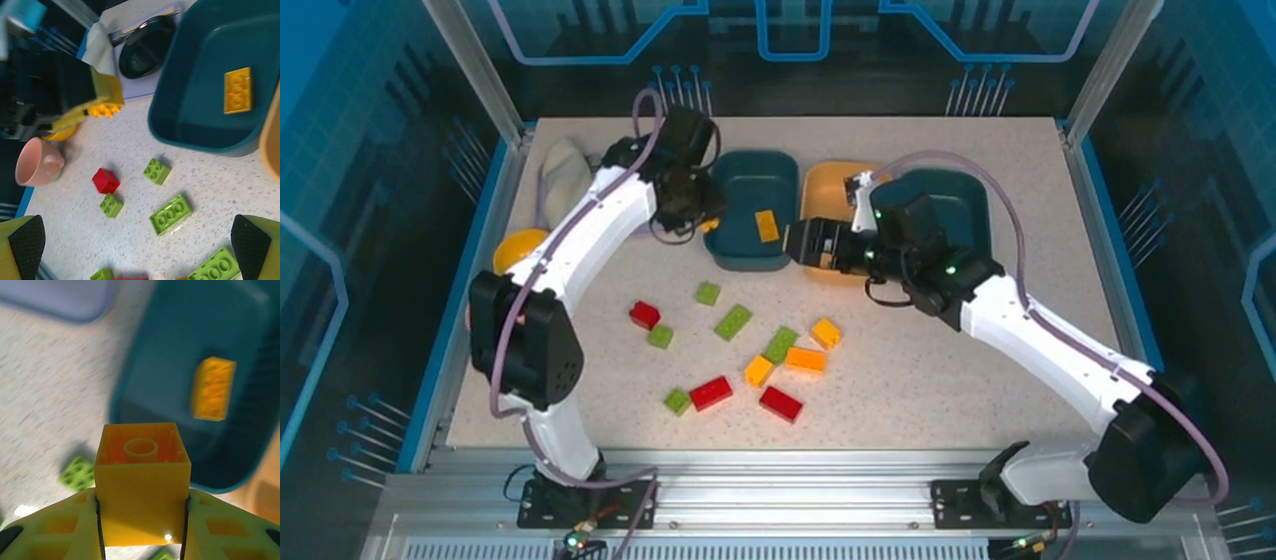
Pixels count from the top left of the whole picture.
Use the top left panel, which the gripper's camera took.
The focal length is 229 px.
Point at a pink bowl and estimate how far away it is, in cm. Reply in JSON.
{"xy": [40, 165], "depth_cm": 50.2}
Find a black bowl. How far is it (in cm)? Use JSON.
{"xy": [144, 49], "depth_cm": 48.7}
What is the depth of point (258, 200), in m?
0.274
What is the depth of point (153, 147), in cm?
40.5
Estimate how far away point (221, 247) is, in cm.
28.4
